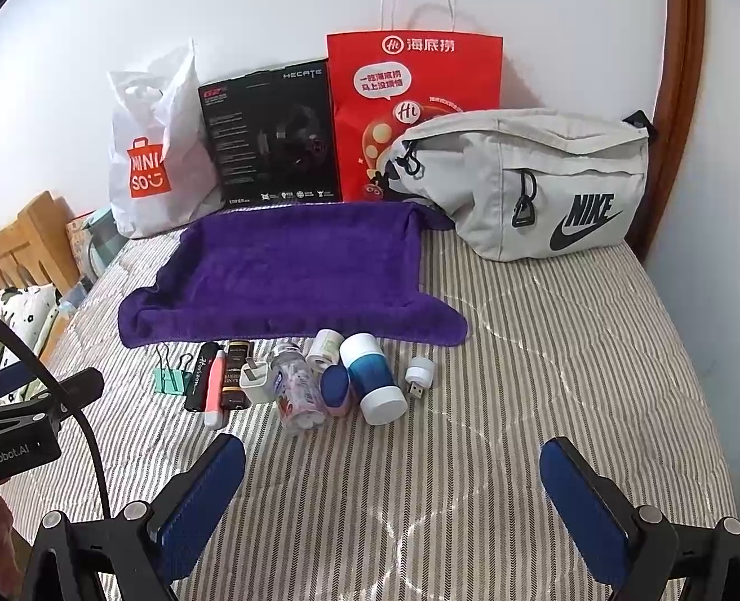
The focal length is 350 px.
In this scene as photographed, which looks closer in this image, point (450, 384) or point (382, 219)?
point (450, 384)

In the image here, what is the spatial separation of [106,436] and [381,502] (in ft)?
0.989

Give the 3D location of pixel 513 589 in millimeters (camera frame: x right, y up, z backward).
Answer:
(99, -200, -163)

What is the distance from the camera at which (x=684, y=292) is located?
0.442m

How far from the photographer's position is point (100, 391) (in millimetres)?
153

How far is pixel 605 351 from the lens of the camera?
30.3 cm

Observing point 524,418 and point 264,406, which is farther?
point 264,406

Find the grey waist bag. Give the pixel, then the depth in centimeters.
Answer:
(527, 185), 34.2 centimeters

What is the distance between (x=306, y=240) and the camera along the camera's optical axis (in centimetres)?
47.0

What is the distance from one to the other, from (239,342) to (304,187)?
303 mm

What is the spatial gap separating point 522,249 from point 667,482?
1.010 ft

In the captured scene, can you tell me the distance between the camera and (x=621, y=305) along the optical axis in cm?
35.2

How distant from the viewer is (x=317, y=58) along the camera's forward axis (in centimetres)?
40.8

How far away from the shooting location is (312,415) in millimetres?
265

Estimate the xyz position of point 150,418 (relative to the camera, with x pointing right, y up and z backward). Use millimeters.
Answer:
(-229, -113, -290)

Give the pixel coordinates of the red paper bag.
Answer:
[415, 117]

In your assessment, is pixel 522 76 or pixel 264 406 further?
pixel 522 76

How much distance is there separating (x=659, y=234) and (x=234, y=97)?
0.788 metres

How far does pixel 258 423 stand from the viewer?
0.930 feet
